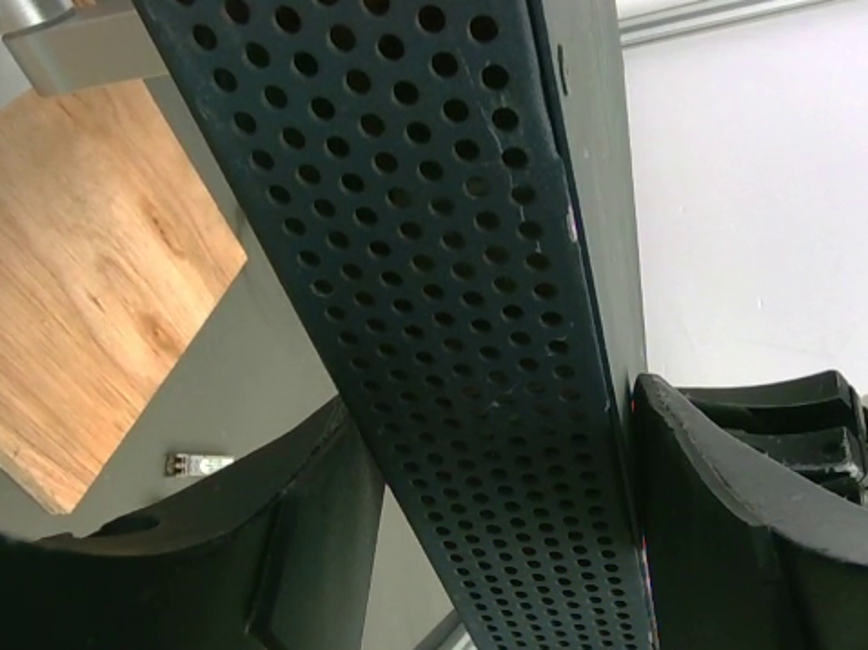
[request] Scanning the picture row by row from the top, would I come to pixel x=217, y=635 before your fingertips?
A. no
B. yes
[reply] A
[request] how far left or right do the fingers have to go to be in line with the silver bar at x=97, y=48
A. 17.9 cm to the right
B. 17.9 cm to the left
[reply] B
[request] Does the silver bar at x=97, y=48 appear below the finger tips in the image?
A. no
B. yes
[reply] A
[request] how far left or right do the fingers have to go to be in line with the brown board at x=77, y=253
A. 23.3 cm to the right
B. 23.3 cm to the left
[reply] B
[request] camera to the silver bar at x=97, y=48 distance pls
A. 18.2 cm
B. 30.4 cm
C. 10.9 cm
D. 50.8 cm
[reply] B
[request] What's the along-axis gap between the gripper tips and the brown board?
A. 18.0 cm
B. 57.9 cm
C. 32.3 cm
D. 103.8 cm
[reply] A
